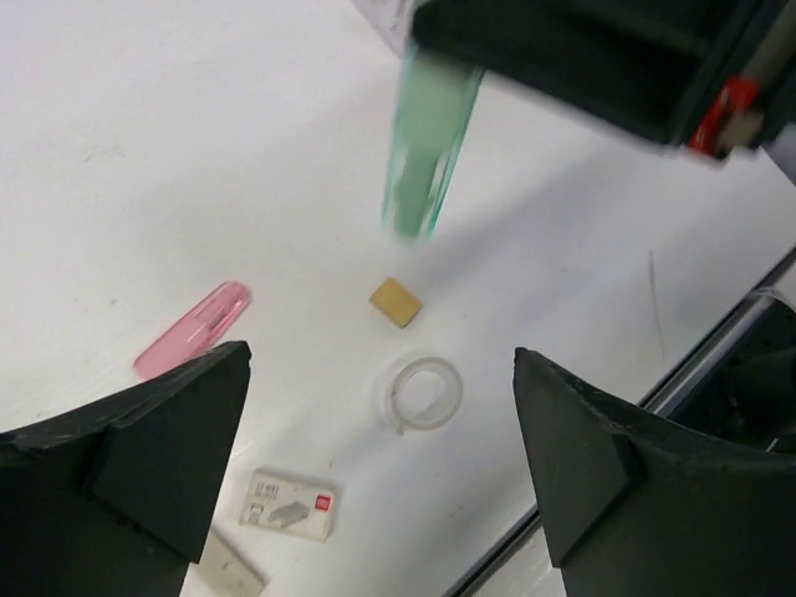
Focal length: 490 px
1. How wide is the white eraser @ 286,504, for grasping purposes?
30mm
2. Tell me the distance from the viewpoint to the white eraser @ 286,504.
294mm
